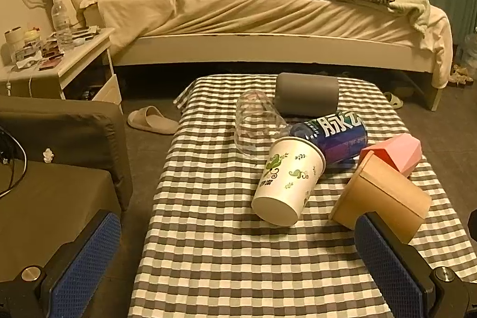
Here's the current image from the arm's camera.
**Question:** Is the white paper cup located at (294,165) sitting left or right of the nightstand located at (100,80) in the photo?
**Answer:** right

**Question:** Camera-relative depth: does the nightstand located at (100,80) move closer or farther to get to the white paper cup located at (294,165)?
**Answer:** closer

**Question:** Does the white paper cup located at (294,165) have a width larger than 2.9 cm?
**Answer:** yes

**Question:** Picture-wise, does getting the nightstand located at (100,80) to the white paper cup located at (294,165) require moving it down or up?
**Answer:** down

